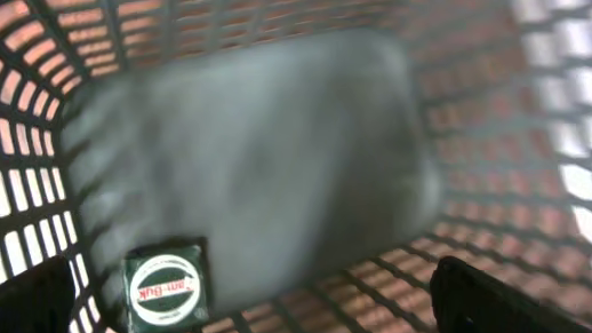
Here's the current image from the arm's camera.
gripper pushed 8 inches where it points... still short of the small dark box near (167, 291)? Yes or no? No.
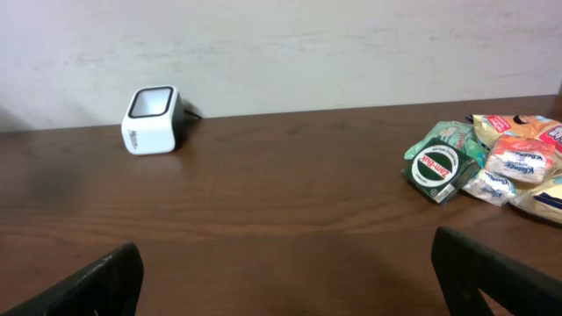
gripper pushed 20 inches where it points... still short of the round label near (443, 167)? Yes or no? No.
